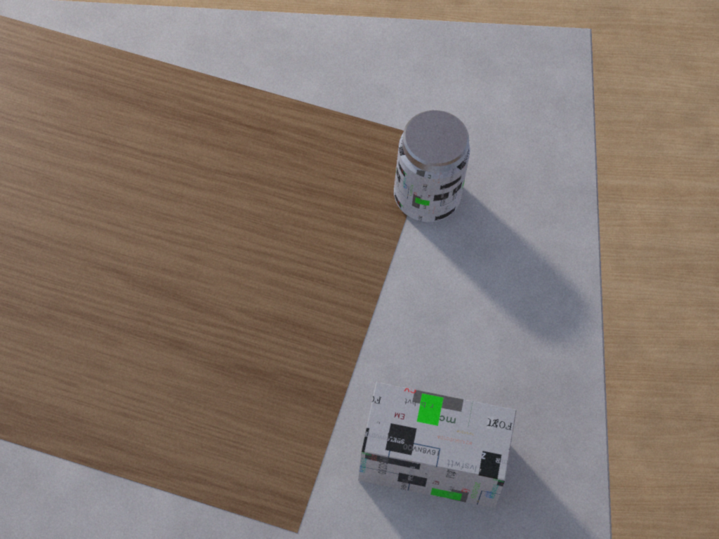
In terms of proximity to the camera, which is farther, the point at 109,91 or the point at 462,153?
the point at 109,91

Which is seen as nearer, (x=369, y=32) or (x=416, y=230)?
(x=416, y=230)

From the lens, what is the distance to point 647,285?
2.204 m

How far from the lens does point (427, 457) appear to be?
1.269m

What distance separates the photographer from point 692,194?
227.7 cm

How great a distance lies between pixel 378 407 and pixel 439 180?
0.226 meters

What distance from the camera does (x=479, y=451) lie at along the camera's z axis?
1.273 metres

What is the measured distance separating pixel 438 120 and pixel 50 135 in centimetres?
38.7

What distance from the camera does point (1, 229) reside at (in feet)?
4.707

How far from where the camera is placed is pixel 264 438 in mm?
1348

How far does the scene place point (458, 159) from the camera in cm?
136.6

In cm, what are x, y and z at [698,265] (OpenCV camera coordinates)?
(49.6, -0.6, 222.2)

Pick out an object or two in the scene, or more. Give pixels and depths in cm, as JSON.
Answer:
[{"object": "box", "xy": [437, 445], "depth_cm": 127.4}]

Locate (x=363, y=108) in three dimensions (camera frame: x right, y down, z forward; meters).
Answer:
(0.004, -0.161, 1.513)

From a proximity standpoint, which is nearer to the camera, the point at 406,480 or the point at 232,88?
the point at 406,480

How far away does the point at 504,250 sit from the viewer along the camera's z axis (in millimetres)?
1445

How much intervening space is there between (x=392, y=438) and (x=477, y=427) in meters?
0.073

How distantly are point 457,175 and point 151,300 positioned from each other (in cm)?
30.6
